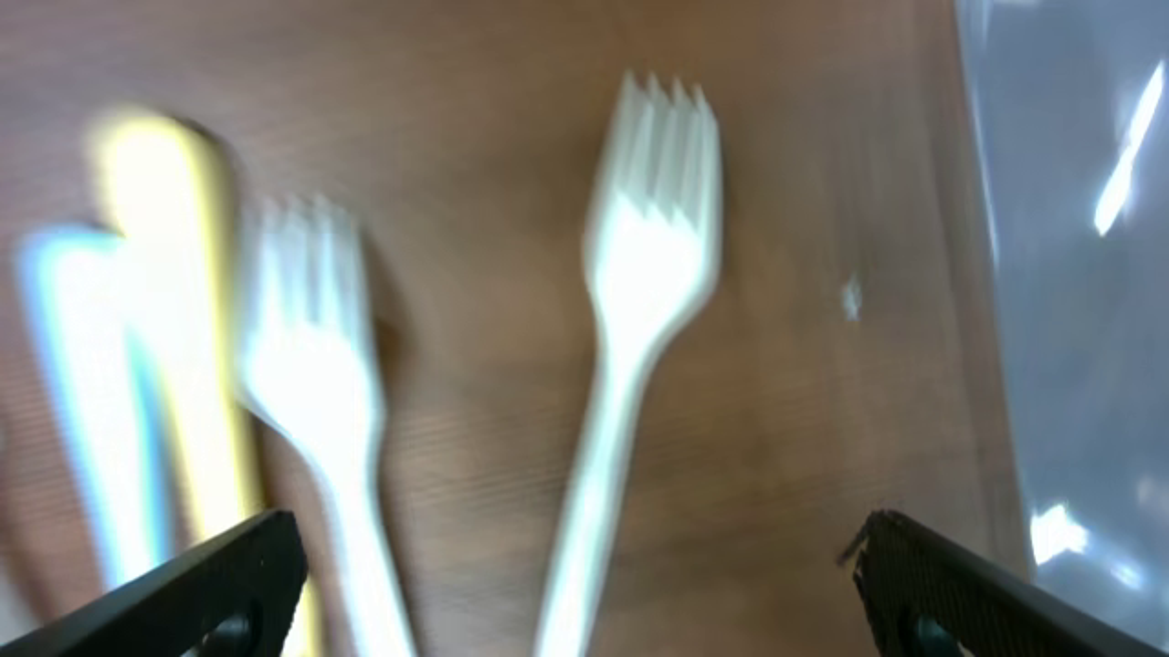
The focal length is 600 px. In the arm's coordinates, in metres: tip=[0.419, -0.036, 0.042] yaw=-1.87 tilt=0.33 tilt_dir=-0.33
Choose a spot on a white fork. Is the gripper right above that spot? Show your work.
White fork: at (305, 358)
Going straight down, the gripper lands at: (579, 427)
Error right in the picture ≈ -0.062 m
Error up in the picture ≈ 0.022 m
Picture right, in the arm's axes = (cos(yaw), sin(yaw)) = (cos(-1.87), sin(-1.87)) = (-0.295, -0.956)
Picture up, in the arm's axes = (-sin(yaw), cos(yaw)) = (0.956, -0.295)
Move = error right × picture right + error up × picture up = -0.062 × (-0.295, -0.956) + 0.022 × (0.956, -0.295) = (0.039, 0.053) m
New position = tip + move = (0.419, -0.036) + (0.039, 0.053) = (0.458, 0.017) m
Length of the move = √(0.039² + 0.053²) = 0.066 m
Lined up (within 0.02 m)? 0.066 ≥ 0.02, so no
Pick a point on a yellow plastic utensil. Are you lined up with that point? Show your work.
Yellow plastic utensil: at (159, 166)
Going straight down, the gripper lands at: (579, 427)
Error right in the picture ≈ -0.096 m
Error up in the picture ≈ 0.064 m
Picture right, in the arm's axes = (cos(yaw), sin(yaw)) = (cos(-1.87), sin(-1.87)) = (-0.295, -0.956)
Picture up, in the arm's axes = (-sin(yaw), cos(yaw)) = (0.956, -0.295)
Move = error right × picture right + error up × picture up = -0.096 × (-0.295, -0.956) + 0.064 × (0.956, -0.295) = (0.090, 0.073) m
New position = tip + move = (0.419, -0.036) + (0.090, 0.073) = (0.509, 0.037) m
Length of the move = √(0.090² + 0.073²) = 0.116 m
Lined up (within 0.02 m)? 0.116 ≥ 0.02, so no
